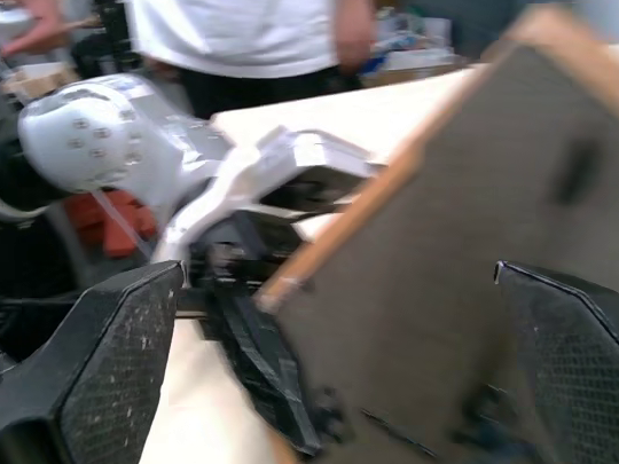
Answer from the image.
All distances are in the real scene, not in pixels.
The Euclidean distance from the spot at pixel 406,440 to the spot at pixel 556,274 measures 10.0cm.
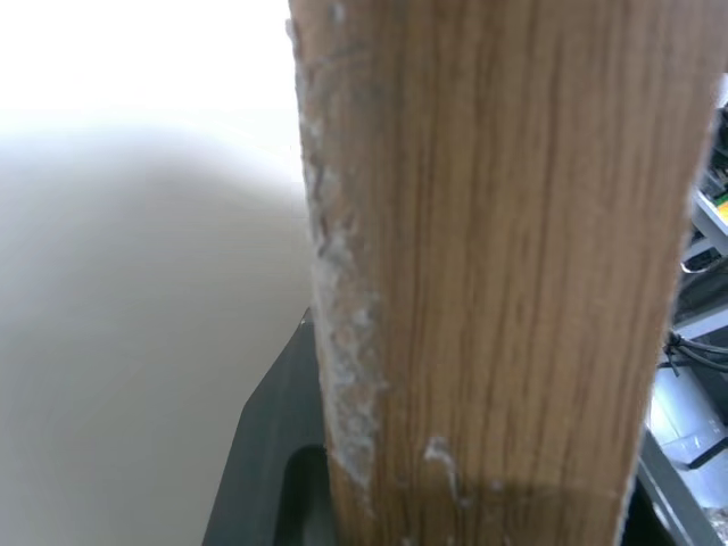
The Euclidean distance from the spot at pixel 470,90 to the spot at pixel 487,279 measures 2.1cm.
